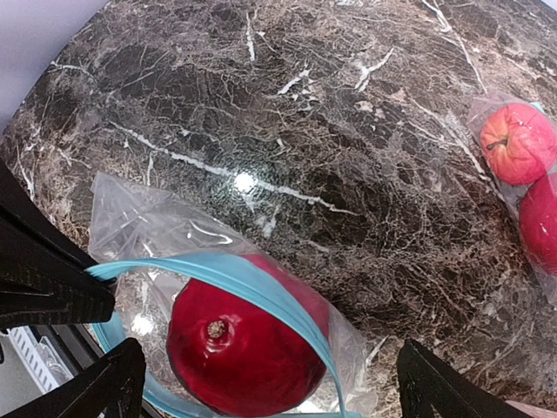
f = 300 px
fingertip-to-glossy red fruit at (x=235, y=356) displacement (cm; count right and down and forward as positive) ... (-1.2, -0.4, -0.1)
